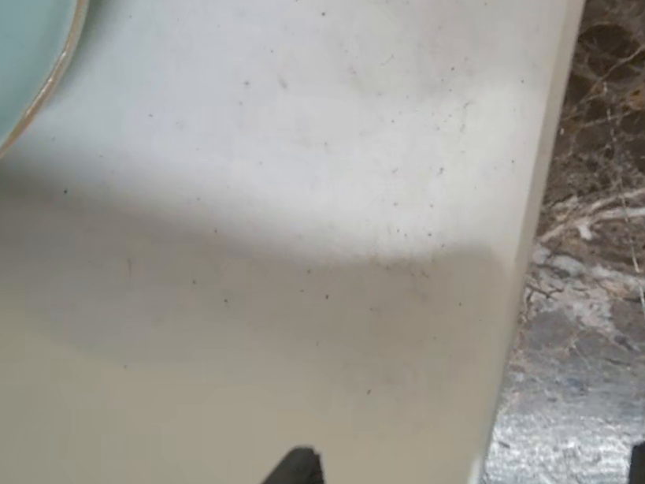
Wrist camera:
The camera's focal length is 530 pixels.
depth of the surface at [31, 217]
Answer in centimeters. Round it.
25 centimetres

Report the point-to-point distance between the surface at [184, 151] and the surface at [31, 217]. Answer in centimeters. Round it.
8 centimetres

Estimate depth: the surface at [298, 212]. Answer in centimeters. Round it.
19 centimetres

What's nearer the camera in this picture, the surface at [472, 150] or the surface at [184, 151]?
The surface at [472, 150]

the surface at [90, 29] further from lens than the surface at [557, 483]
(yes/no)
Yes

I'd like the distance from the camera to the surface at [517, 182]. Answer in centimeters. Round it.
15 centimetres

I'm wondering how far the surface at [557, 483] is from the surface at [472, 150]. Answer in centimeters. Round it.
11 centimetres

